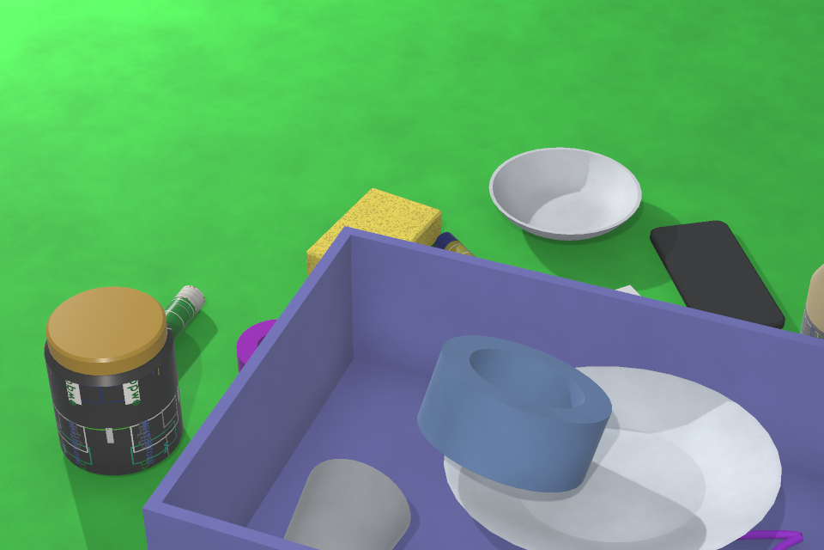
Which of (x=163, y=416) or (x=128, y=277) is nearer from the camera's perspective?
(x=163, y=416)

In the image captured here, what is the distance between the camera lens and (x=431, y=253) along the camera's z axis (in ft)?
3.707

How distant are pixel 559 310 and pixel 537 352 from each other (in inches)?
3.23

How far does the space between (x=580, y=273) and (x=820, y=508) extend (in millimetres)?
301

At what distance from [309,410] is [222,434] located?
0.153 m

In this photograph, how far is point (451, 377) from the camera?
964 millimetres

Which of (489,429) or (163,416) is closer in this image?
(489,429)

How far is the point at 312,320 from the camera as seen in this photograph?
1.112m

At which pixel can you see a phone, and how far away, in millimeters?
(715, 272), 1298 millimeters

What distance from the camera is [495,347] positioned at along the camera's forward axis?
3.363 feet

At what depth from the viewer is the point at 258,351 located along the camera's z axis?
1045 millimetres

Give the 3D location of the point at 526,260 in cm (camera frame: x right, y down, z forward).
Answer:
(9.4, -1.2, 132.3)

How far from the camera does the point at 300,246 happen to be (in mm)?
1336

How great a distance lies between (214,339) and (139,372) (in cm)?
17.2

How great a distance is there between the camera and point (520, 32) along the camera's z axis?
1.624 meters

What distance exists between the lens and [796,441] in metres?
1.106

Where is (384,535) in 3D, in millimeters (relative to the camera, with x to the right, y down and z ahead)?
(-18, 164, 1012)
